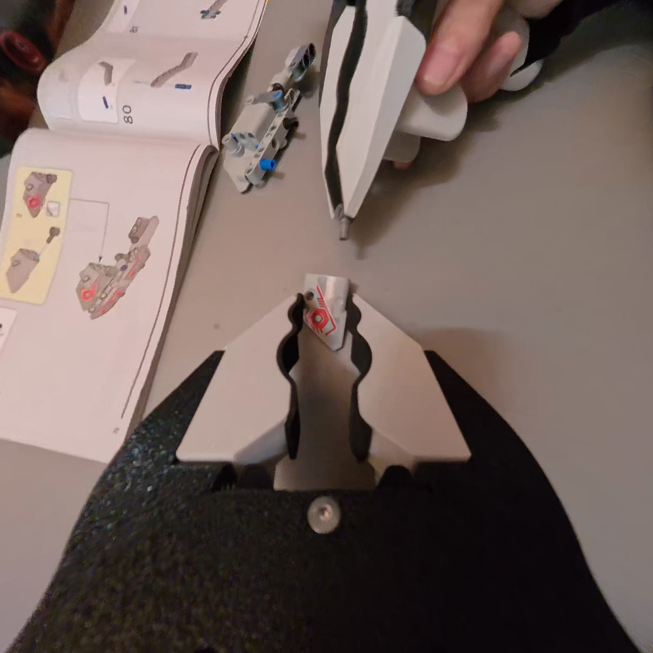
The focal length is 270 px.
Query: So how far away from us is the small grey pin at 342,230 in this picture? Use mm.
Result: 130 mm
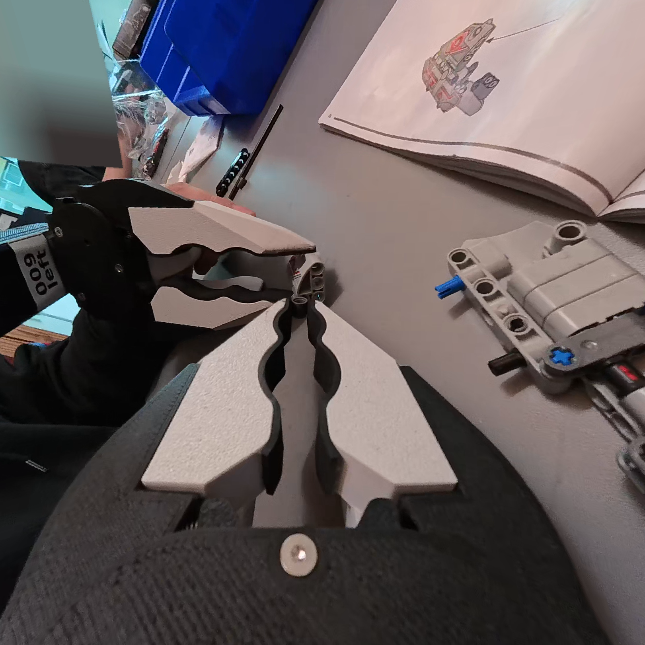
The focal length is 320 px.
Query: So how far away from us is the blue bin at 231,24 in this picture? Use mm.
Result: 285 mm
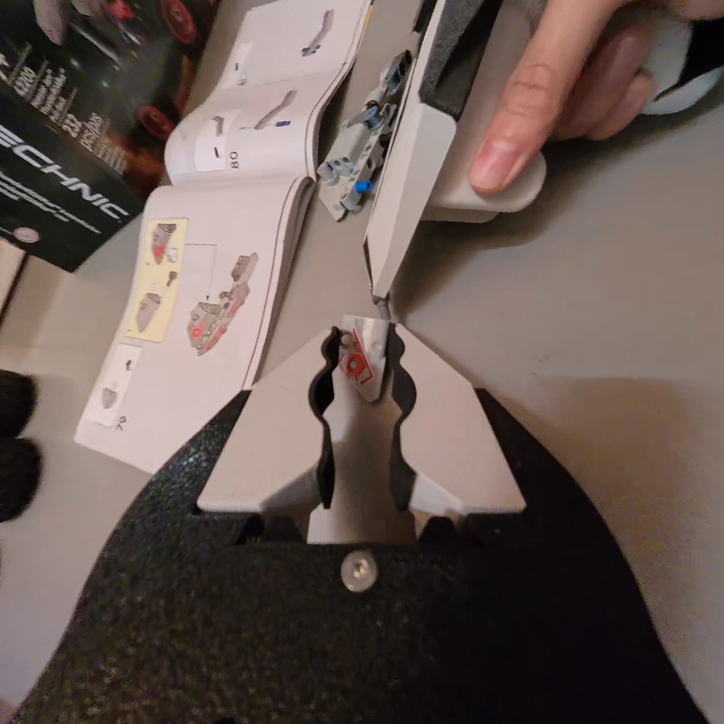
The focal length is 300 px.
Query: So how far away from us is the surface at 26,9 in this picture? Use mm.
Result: 172 mm
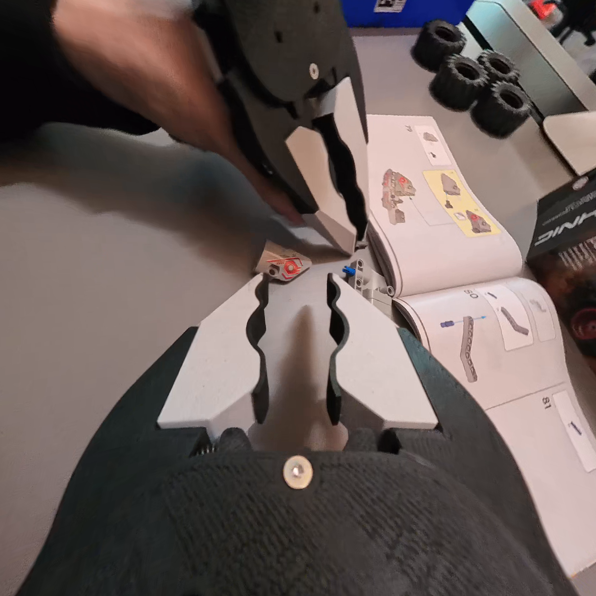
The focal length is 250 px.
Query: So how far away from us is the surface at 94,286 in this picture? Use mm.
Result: 159 mm
